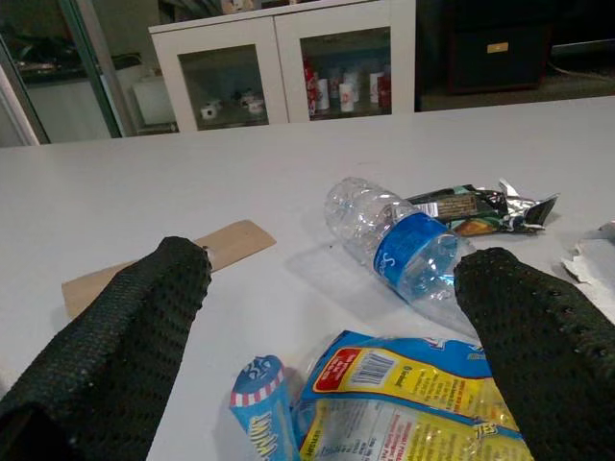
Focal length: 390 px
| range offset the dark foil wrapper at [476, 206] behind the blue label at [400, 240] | 58 millimeters |
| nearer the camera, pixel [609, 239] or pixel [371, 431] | Pixel [371, 431] |
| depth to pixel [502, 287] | 83 millimeters |
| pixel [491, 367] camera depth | 89 millimeters |
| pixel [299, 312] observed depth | 248 millimeters |
